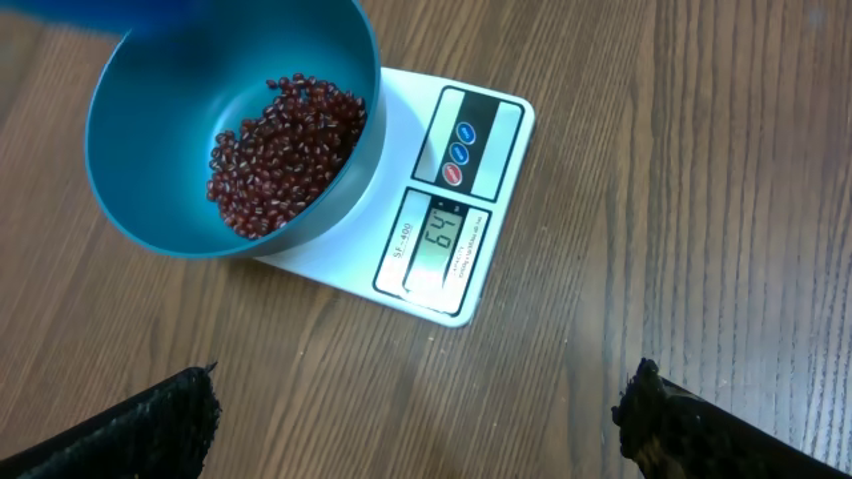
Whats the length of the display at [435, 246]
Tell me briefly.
Probably 0.050 metres.
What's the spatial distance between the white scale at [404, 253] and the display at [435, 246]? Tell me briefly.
approx 0.020 metres
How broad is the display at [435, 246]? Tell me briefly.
Probably around 0.021 metres.
